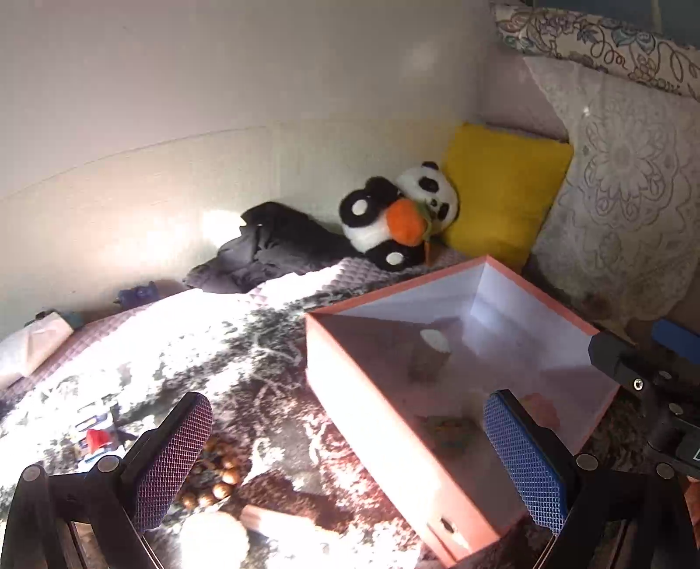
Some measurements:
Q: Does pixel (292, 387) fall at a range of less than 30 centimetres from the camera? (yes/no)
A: No.
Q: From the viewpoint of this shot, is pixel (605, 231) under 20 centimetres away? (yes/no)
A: No.
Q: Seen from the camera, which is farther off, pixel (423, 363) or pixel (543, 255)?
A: Pixel (543, 255).
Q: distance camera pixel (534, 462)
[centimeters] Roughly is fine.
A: 7 centimetres.
